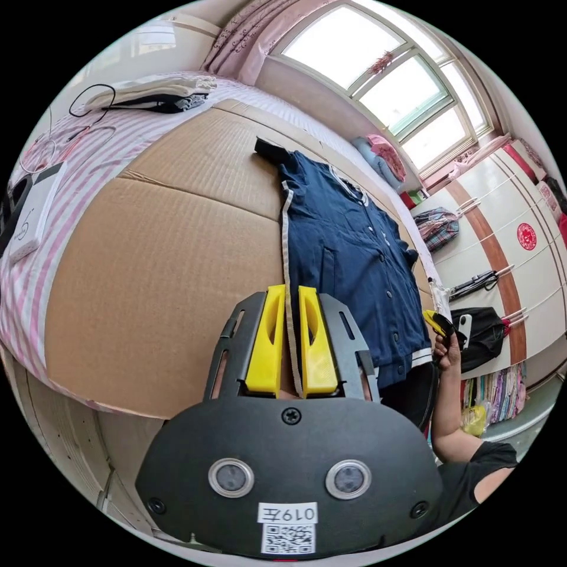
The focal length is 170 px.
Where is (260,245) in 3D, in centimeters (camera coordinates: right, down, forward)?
(-3.4, -5.5, 21.3)

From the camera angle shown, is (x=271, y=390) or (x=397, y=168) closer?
(x=271, y=390)

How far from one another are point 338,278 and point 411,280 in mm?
438

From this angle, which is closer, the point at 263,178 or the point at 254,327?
the point at 254,327

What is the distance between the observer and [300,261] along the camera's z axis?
227mm

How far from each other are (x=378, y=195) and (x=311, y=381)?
1.02 m

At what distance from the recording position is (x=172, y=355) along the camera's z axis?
119 millimetres

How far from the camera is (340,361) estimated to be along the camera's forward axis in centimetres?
6.9

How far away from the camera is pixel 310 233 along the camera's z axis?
0.27 metres

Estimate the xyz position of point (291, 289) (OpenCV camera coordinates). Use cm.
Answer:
(0.6, 0.2, 20.8)

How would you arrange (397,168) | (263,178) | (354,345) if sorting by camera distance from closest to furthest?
(354,345) < (263,178) < (397,168)

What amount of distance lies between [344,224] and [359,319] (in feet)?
0.74

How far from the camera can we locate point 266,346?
78mm

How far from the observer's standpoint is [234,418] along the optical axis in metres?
0.04

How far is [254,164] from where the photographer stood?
0.913 ft

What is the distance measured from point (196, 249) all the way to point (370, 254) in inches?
13.85

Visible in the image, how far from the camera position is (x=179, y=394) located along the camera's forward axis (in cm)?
11.0

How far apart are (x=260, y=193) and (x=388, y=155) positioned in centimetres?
184.4

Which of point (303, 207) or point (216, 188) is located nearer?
point (216, 188)

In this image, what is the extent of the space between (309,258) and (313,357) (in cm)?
18.4

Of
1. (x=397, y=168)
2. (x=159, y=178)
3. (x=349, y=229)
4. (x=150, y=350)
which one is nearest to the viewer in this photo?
(x=150, y=350)

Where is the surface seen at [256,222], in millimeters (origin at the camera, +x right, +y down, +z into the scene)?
(-42, -91, 223)

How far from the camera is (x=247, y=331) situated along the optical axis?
3.33 inches
